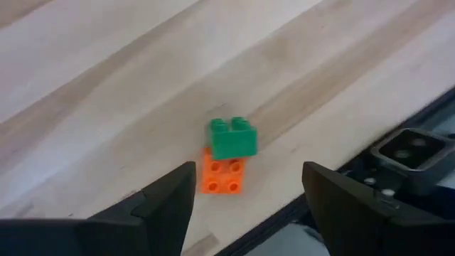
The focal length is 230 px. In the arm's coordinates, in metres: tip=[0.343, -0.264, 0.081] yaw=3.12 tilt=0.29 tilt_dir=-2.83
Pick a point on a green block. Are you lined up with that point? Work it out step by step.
Green block: at (234, 137)
Spot straight below the gripper: (223, 140)
Offset right in the image: about 0.008 m
Offset up in the image: about 0.001 m
Image right, in the arm's axes = (cos(yaw), sin(yaw)) = (cos(3.12), sin(3.12)) = (-1.000, 0.022)
Image up, in the arm's axes = (-sin(yaw), cos(yaw)) = (-0.022, -1.000)
Move = offset right * image right + offset up * image up = 0.008 * (-1.000, 0.022) + 0.001 * (-0.022, -1.000) = (-0.008, -0.001) m
Target = tip + move = (0.343, -0.264) + (-0.008, -0.001) = (0.335, -0.265) m
Distance to move = sqrt((-0.008)^2 + (-0.001)^2) = 0.008 m
Lined up (within 0.02 m)? 0.008 < 0.02, so yes
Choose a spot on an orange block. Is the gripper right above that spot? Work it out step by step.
Orange block: at (223, 171)
Spot straight below the gripper: (223, 140)
Offset right in the image: about 0.002 m
Offset up in the image: about -0.026 m
Image right, in the arm's axes = (cos(yaw), sin(yaw)) = (cos(3.12), sin(3.12)) = (-1.000, 0.022)
Image up, in the arm's axes = (-sin(yaw), cos(yaw)) = (-0.022, -1.000)
Move = offset right * image right + offset up * image up = 0.002 * (-1.000, 0.022) + (-0.026) * (-0.022, -1.000) = (-0.001, 0.026) m
Target = tip + move = (0.343, -0.264) + (-0.001, 0.026) = (0.342, -0.238) m
Distance to move = sqrt((-0.001)^2 + 0.026^2) = 0.026 m
Lined up (within 0.02 m)? 0.026 >= 0.02, so no
